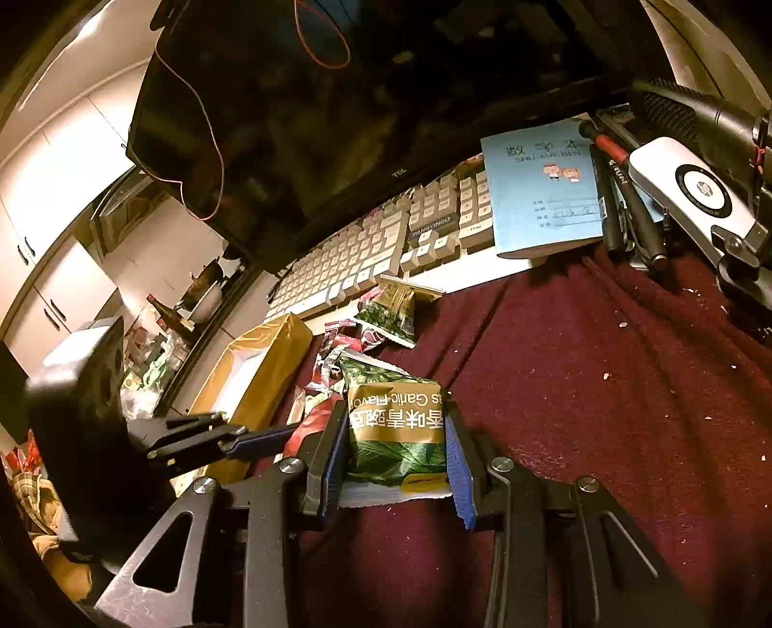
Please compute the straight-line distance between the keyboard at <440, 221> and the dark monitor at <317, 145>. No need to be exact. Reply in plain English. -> In the real scene, the keyboard at <440, 221> and the dark monitor at <317, 145> are separated by 19 centimeters, point to point.
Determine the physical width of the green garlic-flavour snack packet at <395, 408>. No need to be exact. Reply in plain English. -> The green garlic-flavour snack packet at <395, 408> is roughly 3 centimeters across.
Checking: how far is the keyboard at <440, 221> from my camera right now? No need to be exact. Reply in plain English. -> The keyboard at <440, 221> is at a depth of 27 centimeters.
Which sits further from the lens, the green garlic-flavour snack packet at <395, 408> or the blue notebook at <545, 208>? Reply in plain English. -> Measured from the camera, the farther of the blue notebook at <545, 208> and the green garlic-flavour snack packet at <395, 408> is the blue notebook.
